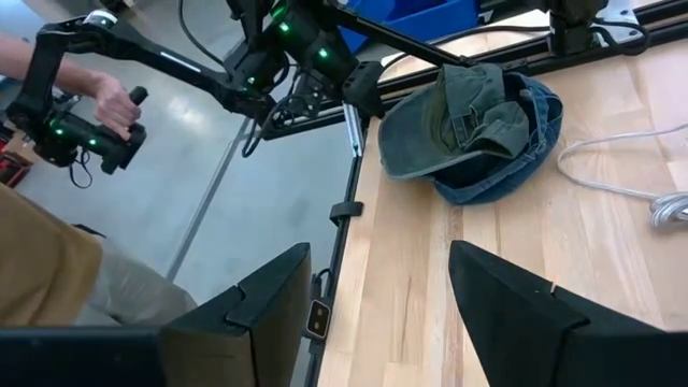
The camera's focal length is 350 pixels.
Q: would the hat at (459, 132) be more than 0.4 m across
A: No.
